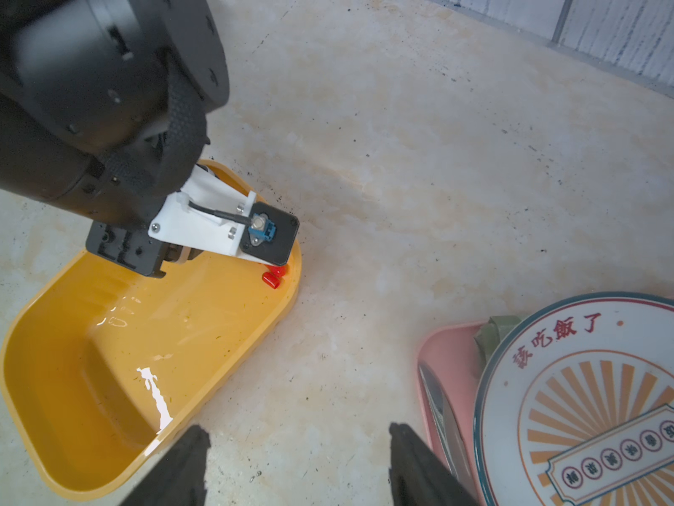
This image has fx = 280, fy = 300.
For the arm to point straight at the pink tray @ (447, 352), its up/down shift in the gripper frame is 76mm down.
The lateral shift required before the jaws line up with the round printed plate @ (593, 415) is 209mm to the right.
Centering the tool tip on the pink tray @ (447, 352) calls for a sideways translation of 121mm to the right.
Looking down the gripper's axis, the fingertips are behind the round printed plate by 76mm.
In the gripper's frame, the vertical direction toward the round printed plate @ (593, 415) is down.
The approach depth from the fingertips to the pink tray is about 121mm.
